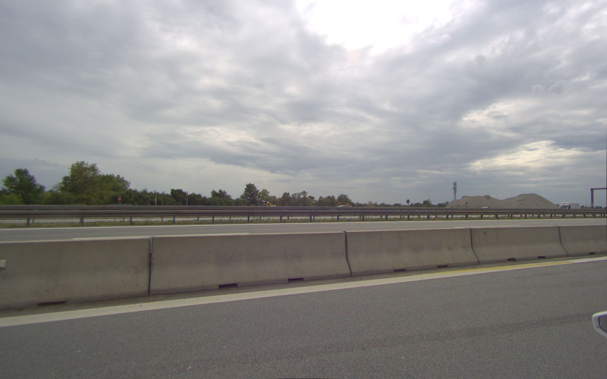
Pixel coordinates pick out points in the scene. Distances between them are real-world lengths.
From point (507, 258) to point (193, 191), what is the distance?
61.6 m

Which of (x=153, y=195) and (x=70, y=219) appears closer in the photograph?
(x=70, y=219)

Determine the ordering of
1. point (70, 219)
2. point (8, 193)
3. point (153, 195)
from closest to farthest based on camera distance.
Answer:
point (70, 219)
point (153, 195)
point (8, 193)

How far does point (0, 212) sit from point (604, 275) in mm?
20326

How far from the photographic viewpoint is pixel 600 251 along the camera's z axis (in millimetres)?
9038

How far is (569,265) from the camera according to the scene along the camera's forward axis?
7.12 metres

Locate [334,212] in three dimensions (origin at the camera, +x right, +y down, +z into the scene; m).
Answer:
(1.81, 1.28, 20.05)

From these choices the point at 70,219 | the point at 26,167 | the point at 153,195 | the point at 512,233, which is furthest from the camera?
the point at 26,167

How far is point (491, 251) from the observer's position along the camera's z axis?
25.4 feet

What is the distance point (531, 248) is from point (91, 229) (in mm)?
15084

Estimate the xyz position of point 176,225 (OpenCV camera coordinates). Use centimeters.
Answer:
(-597, 151, 1443)

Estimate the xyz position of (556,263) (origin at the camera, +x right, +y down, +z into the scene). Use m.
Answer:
(5.90, 1.63, 7.34)

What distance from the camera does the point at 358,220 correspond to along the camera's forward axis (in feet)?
63.4

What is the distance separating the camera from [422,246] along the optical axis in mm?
6968

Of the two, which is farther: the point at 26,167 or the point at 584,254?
the point at 26,167

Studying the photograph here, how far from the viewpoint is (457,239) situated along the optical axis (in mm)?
7453

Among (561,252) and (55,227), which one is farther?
(55,227)

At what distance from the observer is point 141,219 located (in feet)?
58.4

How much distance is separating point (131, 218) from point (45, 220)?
3959 millimetres

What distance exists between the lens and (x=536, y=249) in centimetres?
838

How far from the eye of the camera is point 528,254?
8.19 metres

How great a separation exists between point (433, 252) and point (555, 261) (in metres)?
3.30

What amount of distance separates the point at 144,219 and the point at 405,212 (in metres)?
16.9
